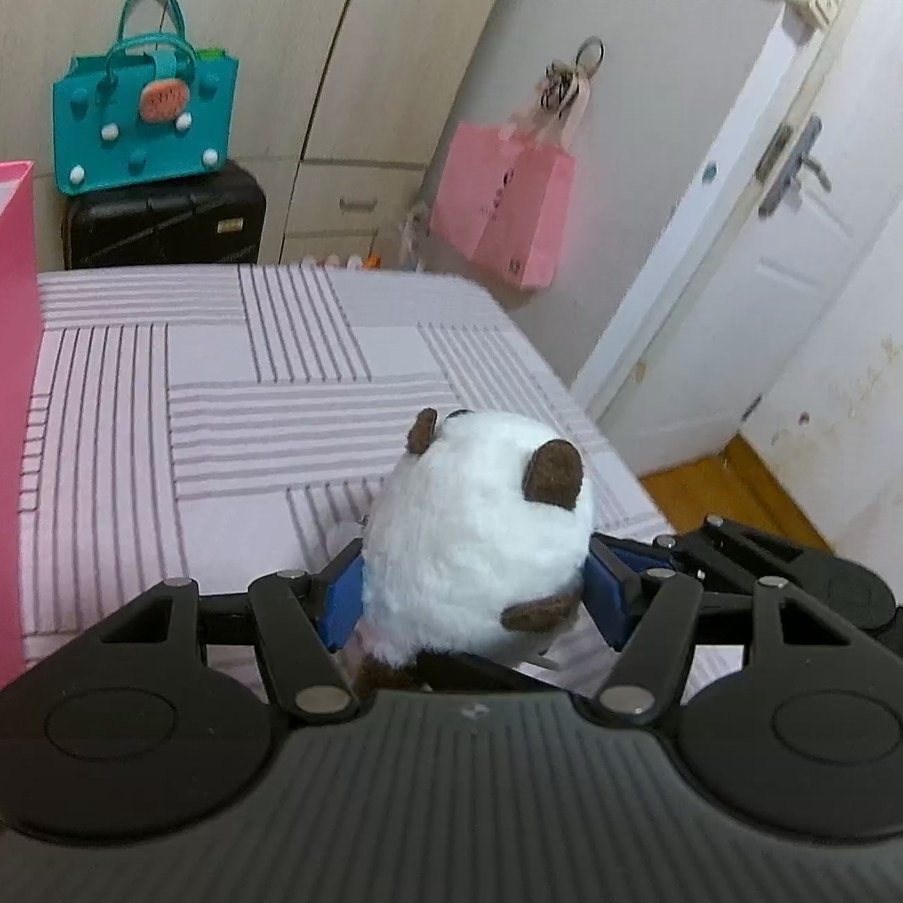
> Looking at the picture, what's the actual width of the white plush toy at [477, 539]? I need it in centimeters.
About 5.7 cm across.
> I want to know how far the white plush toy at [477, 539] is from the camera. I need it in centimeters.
Depth: 11.7 cm.
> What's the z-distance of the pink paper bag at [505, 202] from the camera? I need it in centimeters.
Depth: 89.2 cm.
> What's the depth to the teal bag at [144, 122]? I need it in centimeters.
I'd estimate 54.2 cm.
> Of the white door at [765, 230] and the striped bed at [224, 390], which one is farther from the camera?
The white door is farther.
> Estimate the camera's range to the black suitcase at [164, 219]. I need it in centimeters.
64.3 cm or so.
